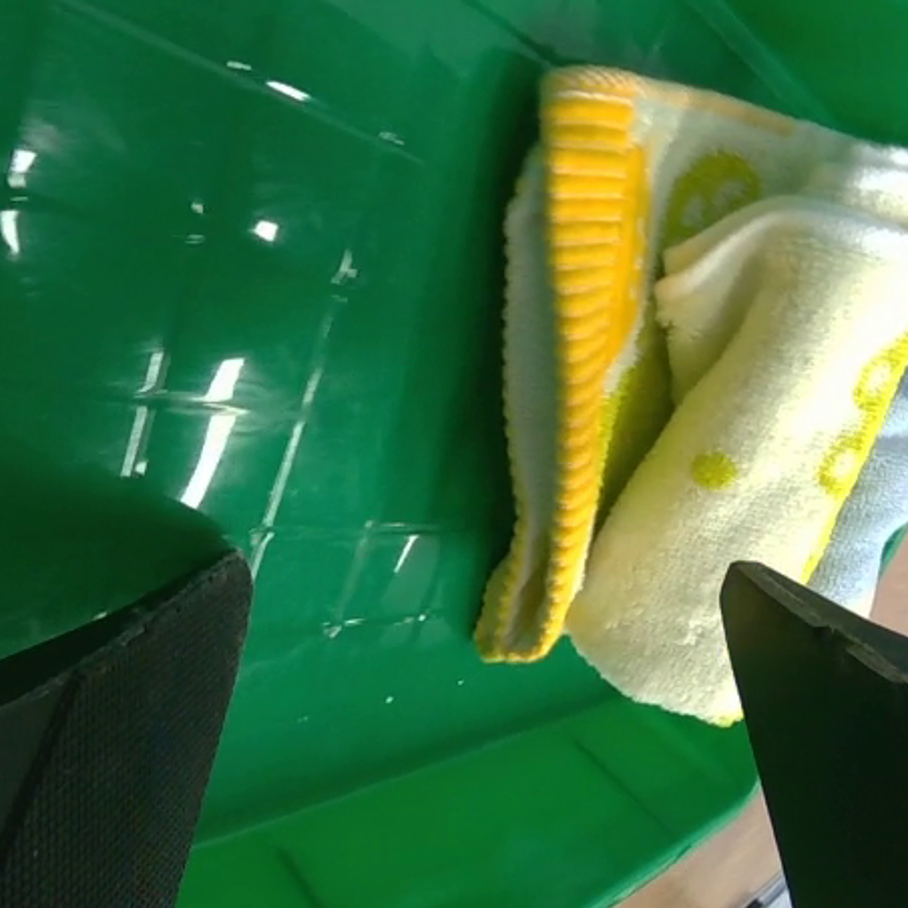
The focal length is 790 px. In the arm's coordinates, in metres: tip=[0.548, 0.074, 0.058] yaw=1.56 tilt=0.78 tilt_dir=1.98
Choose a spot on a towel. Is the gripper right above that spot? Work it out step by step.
Towel: pixel (746, 477)
Going straight down, the gripper lands at: (390, 488)
Gap right in the picture ≈ 0.057 m
Gap up in the picture ≈ 0.003 m
Picture right, in the arm's axes = (cos(yaw), sin(yaw)) = (cos(1.56), sin(1.56)) = (0.011, 1.000)
Picture up, in the arm's axes = (-sin(yaw), cos(yaw)) = (-1.000, 0.011)
Move = gap right × picture right + gap up × picture up = 0.057 × (0.011, 1.000) + 0.003 × (-1.000, 0.011) = (-0.002, 0.057) m
Goal = tip + move = (0.548, 0.074) + (-0.002, 0.057) = (0.546, 0.131) m
Distance to move = √((-0.002)² + 0.057²) = 0.057 m
Lined up (within 0.02 m)? 0.057 ≥ 0.02, so no
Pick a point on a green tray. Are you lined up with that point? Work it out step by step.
Green tray: pixel (183, 256)
Going straight down, the gripper lands at: (390, 488)
Gap right in the picture ≈ -0.034 m
Gap up in the picture ≈ 0.059 m
Picture right, in the arm's axes = (cos(yaw), sin(yaw)) = (cos(1.56), sin(1.56)) = (0.011, 1.000)
Picture up, in the arm's axes = (-sin(yaw), cos(yaw)) = (-1.000, 0.011)
Move = gap right × picture right + gap up × picture up = -0.034 × (0.011, 1.000) + 0.059 × (-1.000, 0.011) = (-0.059, -0.033) m
Goal = tip + move = (0.548, 0.074) + (-0.059, -0.033) = (0.489, 0.041) m
Distance to move = √((-0.059)² + (-0.033)²) = 0.068 m
Lined up (within 0.02 m)? 0.068 ≥ 0.02, so no
